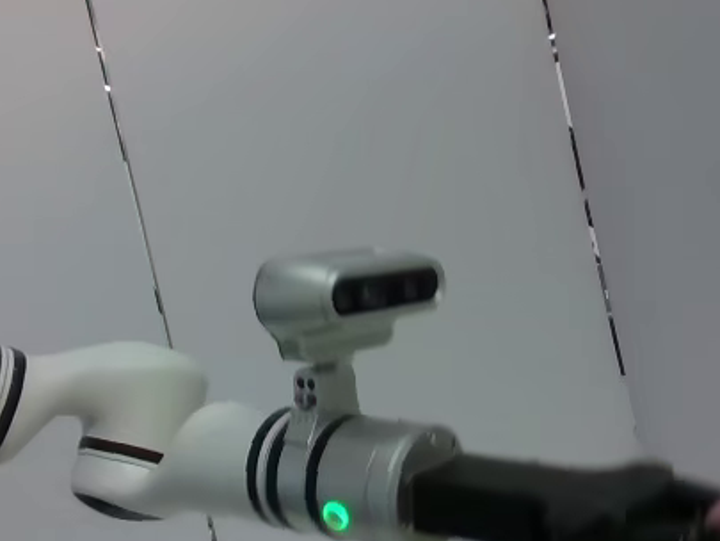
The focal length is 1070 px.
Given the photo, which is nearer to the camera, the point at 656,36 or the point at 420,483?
the point at 420,483

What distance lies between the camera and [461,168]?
98.1 cm

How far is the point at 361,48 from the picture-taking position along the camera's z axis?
962 mm

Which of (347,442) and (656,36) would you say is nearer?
(347,442)

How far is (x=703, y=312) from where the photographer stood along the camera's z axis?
871 mm

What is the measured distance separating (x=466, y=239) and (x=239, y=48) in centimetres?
26.0

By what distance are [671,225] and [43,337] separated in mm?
518

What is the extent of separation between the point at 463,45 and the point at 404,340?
27.3 cm

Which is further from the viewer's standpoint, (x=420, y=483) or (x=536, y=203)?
(x=536, y=203)

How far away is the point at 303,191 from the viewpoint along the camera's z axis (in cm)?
93.7

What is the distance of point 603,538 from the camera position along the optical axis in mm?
439

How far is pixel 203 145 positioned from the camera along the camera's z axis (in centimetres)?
91.5

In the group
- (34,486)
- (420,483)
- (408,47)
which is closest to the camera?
(420,483)

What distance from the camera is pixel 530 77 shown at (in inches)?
39.60

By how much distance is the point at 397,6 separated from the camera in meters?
0.973

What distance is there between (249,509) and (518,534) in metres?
0.146

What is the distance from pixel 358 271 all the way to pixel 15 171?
459 mm

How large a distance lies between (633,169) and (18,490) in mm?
572

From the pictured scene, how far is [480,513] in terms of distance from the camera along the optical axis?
46.8 cm

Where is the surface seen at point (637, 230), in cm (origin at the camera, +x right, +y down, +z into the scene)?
(23.9, -3.4, 93.7)

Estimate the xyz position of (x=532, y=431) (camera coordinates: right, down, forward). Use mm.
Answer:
(158, 147, 979)

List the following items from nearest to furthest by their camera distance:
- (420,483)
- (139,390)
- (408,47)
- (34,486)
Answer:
(420,483)
(139,390)
(34,486)
(408,47)

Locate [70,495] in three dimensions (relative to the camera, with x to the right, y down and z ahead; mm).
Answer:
(-233, 181, 860)
